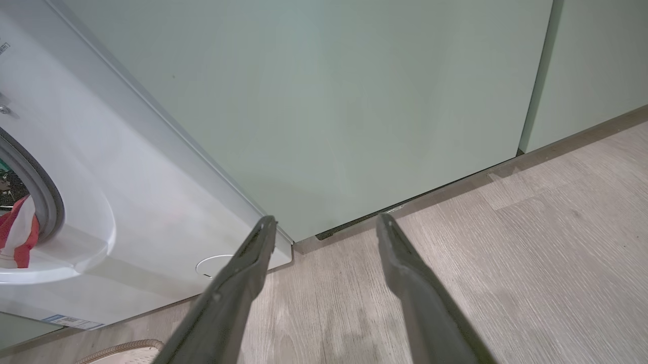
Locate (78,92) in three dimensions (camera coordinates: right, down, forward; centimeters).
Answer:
(-21.4, -7.7, 20.5)

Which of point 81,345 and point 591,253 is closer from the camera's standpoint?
point 591,253

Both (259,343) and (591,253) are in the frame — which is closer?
(591,253)

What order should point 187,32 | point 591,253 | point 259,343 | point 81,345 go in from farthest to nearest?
point 81,345
point 259,343
point 591,253
point 187,32

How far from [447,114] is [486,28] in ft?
0.33

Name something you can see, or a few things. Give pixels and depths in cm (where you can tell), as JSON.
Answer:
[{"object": "washing machine", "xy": [126, 213], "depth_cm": 31.9}, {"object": "round filter cover", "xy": [215, 266]}]

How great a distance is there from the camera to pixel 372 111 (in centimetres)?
28.8

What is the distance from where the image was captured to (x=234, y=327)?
0.07 m

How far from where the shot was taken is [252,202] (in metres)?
0.35

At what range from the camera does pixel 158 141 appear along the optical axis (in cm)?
26.3

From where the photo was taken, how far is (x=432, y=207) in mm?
499

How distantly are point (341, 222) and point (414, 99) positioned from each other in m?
0.24

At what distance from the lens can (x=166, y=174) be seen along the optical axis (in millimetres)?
285

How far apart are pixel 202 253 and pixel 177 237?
6.1 centimetres

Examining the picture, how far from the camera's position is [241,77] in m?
0.23

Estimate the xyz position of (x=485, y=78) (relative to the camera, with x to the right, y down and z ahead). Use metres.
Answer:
(0.191, -0.121, 0.286)

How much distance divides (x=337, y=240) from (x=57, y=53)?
47.7cm

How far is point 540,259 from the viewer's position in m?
0.38
